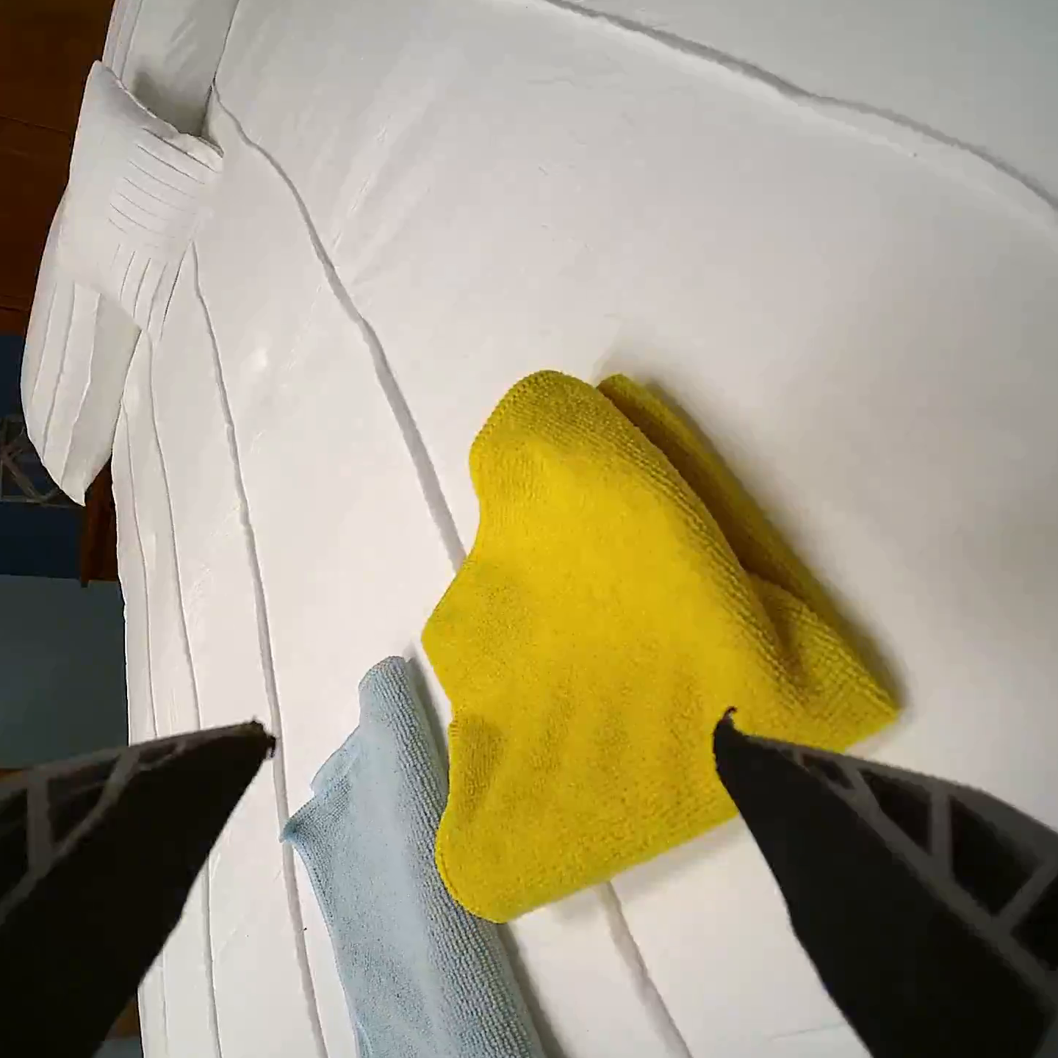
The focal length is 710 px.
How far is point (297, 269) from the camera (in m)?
0.595
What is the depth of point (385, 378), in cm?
41.7
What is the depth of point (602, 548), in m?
0.206
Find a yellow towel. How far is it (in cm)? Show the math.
Position in the image: (626, 602)
Endpoints: (470, 461), (694, 835)
Span in pixels = sqrt((694 - 470)^2 + (835 - 461)^2) = 436 px
Real span ≈ 13.2 cm
Distance from the camera = focal length * real span / span in pixels = 710 * 13.2 / 436 = 21.5 cm
